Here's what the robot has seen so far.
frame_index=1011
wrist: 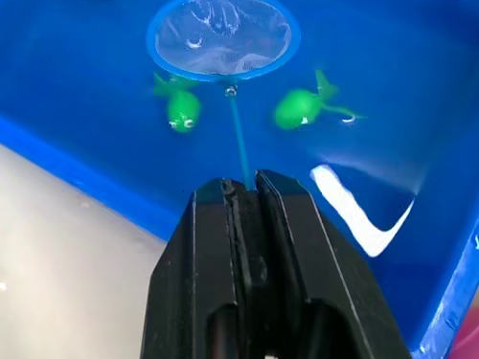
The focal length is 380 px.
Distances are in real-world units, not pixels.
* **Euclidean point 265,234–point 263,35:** 5.4 in
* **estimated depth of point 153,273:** 2.5 in
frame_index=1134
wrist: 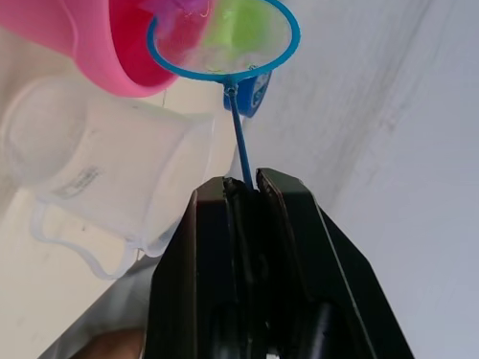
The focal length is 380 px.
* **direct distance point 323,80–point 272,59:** 25.3 in
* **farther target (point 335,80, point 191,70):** point 335,80
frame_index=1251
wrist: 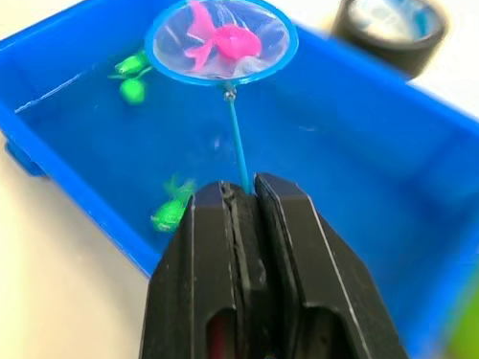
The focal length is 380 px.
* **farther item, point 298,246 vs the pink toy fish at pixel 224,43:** the pink toy fish at pixel 224,43
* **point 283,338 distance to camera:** 2.5 in
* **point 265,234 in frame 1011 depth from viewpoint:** 2.9 in
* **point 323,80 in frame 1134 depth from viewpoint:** 31.0 in
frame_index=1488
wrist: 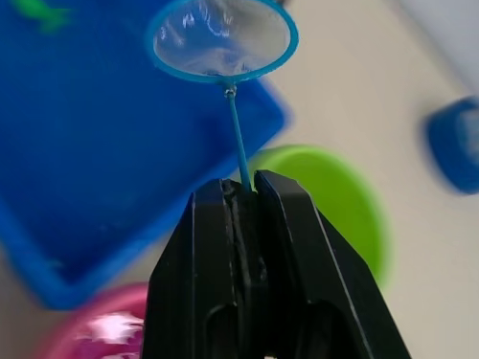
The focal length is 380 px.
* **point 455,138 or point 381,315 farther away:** point 455,138
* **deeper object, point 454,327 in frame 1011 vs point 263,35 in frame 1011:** point 263,35 in frame 1011
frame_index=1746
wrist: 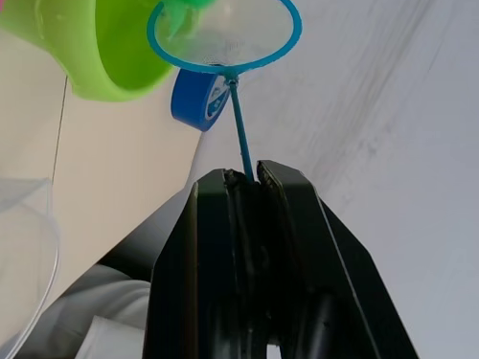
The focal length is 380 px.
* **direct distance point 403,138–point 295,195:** 26.0 in
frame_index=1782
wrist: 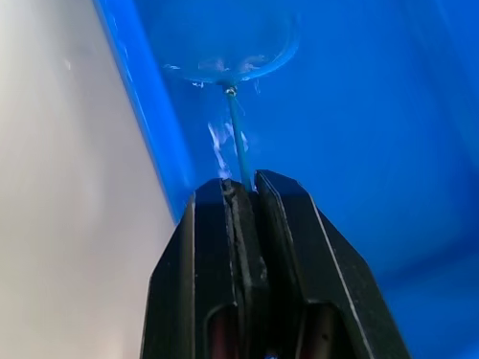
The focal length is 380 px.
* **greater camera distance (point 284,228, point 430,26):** point 430,26
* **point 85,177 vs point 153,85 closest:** point 153,85
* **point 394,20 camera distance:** 8.4 in
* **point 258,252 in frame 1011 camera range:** 2.7 in
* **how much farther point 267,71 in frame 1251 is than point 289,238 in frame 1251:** 4.8 in
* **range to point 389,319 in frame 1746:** 2.4 in
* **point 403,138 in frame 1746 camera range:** 26.3 in
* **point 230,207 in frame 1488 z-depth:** 3.0 in
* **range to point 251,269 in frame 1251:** 2.5 in
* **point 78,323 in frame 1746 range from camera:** 26.7 in
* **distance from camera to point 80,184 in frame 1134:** 9.5 in
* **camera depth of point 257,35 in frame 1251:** 7.7 in
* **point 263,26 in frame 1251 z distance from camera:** 7.8 in
